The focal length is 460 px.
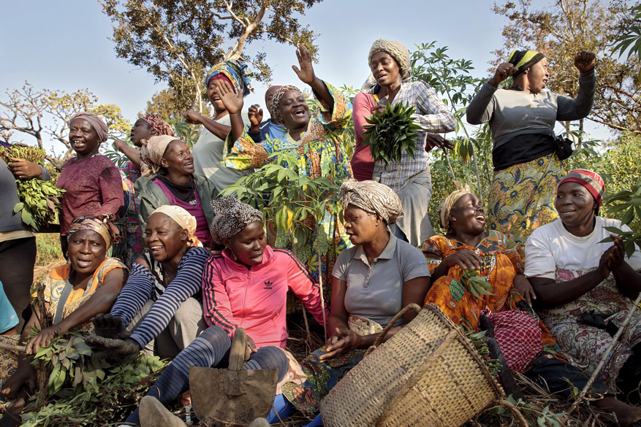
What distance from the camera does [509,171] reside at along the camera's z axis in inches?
145

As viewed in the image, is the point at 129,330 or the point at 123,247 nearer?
the point at 129,330

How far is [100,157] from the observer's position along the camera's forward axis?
3.92m

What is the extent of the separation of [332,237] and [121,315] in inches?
61.5

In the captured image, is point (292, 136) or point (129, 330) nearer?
point (129, 330)

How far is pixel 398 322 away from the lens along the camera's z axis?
2.68 m

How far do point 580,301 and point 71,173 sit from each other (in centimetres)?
396

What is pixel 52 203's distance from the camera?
3.69 m

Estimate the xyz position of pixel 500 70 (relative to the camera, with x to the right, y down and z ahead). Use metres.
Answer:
(1.27, -1.01, 3.25)

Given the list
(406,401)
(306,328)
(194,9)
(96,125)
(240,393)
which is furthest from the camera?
(194,9)

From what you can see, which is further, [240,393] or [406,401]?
[240,393]

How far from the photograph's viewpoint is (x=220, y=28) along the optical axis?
640 inches

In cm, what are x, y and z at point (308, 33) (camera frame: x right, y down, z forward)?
(-43, -661, 1662)

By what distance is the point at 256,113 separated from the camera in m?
4.18

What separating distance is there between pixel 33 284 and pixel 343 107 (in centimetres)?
459

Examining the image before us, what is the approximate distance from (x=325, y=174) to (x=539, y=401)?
2.07m

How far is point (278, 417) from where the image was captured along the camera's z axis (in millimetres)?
2458

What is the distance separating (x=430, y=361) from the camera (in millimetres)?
1913

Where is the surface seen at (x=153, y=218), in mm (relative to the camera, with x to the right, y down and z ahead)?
(-1161, 35, 3139)

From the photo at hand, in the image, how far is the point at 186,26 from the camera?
52.4ft

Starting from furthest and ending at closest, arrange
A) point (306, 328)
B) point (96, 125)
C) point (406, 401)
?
point (96, 125), point (306, 328), point (406, 401)

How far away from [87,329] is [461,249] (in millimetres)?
2415

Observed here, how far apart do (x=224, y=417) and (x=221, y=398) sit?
0.09 metres
